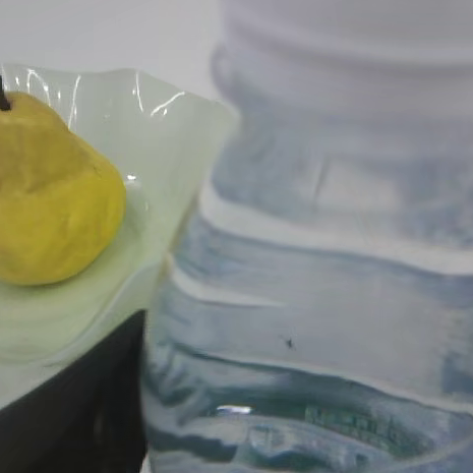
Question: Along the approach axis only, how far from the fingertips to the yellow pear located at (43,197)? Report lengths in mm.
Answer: 103

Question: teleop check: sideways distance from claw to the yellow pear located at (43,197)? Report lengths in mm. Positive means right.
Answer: -109

